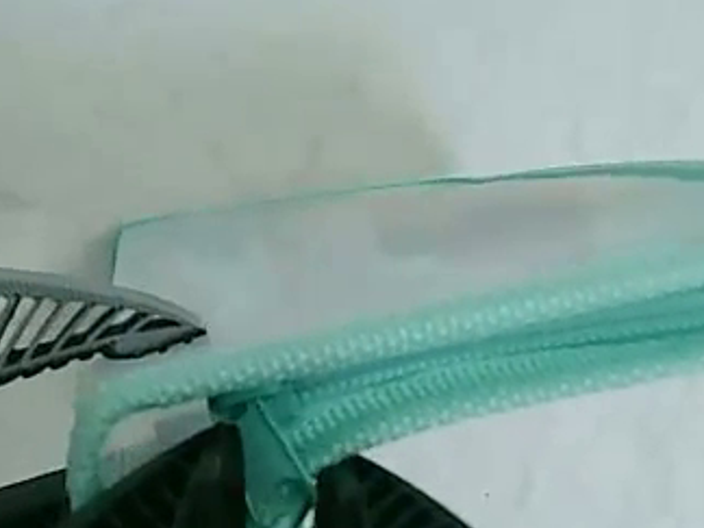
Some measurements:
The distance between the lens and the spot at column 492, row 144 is 35.0 centimeters.
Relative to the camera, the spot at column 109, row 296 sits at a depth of 16.6 centimeters.
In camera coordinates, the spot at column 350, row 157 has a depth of 34.2 centimeters.
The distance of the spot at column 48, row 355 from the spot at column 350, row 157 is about 19.3 centimeters.
